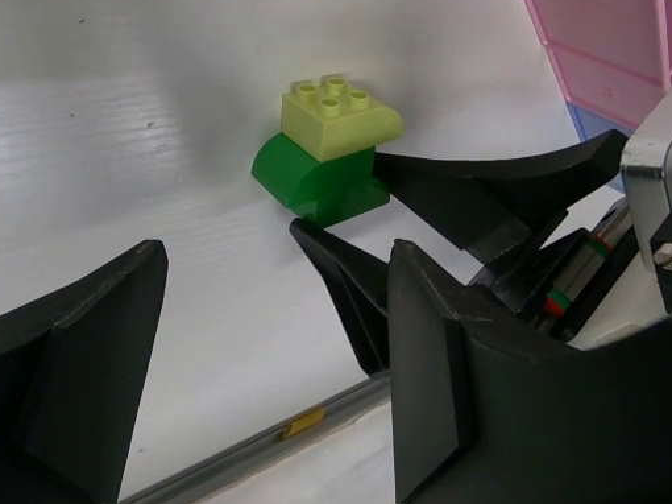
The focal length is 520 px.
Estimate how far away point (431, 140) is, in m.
0.31
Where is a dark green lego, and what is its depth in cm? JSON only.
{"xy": [330, 191], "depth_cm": 23.5}
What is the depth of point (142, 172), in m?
0.21
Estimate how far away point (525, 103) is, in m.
0.35
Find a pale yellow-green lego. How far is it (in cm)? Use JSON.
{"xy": [334, 119], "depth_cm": 21.7}
